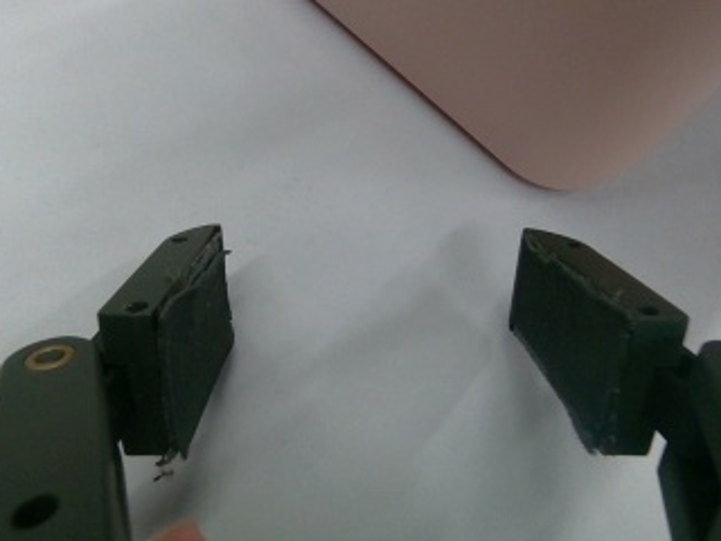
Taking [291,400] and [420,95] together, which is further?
[420,95]

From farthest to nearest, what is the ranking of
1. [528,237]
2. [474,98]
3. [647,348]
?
[474,98] → [528,237] → [647,348]

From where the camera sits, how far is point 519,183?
14.0cm

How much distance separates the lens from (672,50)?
89 mm

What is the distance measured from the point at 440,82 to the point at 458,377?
0.255 feet

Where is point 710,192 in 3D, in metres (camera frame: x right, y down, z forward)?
(0.106, -0.023, 0.151)

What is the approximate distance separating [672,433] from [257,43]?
14.2cm

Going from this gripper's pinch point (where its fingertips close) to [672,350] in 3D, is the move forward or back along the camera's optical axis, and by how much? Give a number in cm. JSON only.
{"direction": "back", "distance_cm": 3.6}

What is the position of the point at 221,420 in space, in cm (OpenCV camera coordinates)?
(-2.8, 3.1, 9.9)

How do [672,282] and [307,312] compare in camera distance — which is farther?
[672,282]

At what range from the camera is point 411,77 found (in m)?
0.140

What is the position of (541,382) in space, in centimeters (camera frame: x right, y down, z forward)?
(4.2, 2.6, 11.5)

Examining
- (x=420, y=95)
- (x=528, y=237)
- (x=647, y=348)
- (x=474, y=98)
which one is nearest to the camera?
(x=647, y=348)

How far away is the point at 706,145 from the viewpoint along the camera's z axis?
6.30 inches

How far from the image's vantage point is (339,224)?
124 mm

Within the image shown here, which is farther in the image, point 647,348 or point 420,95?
point 420,95

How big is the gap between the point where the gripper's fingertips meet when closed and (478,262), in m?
0.035

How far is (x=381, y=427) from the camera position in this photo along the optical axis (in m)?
0.104

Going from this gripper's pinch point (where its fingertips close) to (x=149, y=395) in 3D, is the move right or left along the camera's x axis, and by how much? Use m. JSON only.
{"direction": "left", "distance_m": 0.030}

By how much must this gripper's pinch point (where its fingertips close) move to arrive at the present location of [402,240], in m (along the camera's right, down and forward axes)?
(0.010, -0.003, 0.017)

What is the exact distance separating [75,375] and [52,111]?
3.71 inches

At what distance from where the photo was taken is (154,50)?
0.140 meters

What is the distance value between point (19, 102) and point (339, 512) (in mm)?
129

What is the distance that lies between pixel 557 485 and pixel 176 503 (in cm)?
7.8

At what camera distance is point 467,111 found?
0.433 feet

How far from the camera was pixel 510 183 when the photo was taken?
0.456ft
